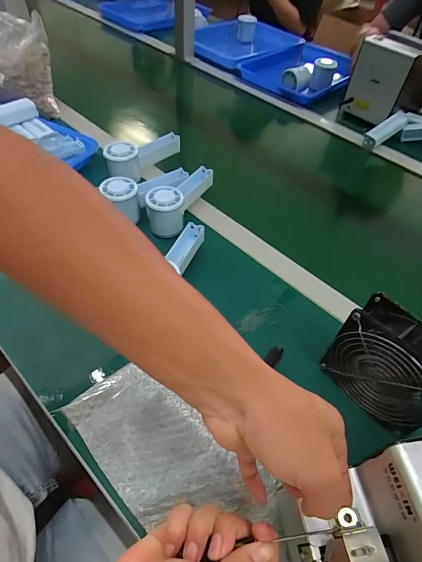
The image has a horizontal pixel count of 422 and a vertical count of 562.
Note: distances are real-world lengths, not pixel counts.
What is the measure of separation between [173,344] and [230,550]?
0.526 feet

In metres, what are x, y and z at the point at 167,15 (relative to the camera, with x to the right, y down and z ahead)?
(-0.147, -0.876, 1.271)

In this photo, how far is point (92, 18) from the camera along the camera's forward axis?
130.1 cm

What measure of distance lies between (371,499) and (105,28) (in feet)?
5.042

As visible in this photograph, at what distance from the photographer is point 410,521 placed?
22.6 centimetres

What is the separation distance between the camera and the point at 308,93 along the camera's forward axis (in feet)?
3.144

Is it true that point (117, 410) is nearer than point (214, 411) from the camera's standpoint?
No

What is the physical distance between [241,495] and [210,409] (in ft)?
0.592

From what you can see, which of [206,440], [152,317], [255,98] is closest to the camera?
[152,317]

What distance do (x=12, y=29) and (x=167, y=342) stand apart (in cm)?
84.2

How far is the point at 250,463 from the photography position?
0.258 meters

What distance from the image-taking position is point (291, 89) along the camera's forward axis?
3.003 ft

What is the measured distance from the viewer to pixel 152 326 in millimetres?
194

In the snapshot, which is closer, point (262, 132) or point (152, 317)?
point (152, 317)

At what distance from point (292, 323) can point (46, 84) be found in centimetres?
70.3

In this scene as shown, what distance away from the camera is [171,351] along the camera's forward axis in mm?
193

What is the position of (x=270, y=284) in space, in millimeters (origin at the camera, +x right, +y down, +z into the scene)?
(86, 8, 500)

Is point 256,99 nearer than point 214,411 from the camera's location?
No

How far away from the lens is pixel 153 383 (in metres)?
0.387

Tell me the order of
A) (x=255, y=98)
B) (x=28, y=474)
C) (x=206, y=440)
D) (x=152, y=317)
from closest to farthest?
(x=152, y=317) < (x=206, y=440) < (x=28, y=474) < (x=255, y=98)

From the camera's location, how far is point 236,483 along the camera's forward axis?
31.9 centimetres

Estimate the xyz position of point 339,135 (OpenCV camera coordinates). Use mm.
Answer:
(304, -337, 861)

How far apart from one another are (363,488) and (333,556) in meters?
0.056
